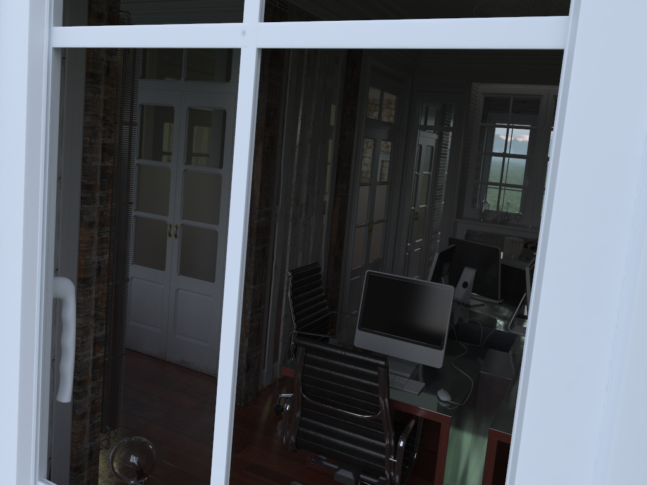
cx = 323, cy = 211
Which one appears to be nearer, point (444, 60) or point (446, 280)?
point (446, 280)

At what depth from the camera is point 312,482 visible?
311 centimetres

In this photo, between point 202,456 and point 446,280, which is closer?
point 202,456

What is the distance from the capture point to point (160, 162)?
4.48 meters

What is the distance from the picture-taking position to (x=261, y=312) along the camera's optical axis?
3954 mm

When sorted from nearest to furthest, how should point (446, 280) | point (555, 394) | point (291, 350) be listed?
point (555, 394), point (291, 350), point (446, 280)

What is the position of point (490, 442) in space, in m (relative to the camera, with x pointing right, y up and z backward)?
(0.71, -0.98, -2.38)

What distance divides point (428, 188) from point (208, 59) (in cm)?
405

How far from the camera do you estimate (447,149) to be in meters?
7.81

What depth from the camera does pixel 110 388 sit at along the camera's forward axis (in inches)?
113

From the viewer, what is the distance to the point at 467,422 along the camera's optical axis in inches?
112

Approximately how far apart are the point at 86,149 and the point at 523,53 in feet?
14.6

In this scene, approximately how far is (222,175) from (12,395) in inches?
141

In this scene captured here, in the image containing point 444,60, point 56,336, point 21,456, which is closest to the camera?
point 21,456

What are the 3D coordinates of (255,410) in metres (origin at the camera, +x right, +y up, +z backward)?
(-0.47, -1.38, -3.88)

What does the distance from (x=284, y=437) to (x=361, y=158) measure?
9.81 ft

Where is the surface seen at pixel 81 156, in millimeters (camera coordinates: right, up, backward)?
(-1113, 250, -2577)

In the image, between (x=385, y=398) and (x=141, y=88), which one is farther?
(x=141, y=88)

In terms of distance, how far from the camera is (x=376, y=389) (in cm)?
234

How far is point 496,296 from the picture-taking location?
14.0 feet

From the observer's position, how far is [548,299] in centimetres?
39

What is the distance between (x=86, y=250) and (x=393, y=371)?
163 cm

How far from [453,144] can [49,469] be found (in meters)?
4.72
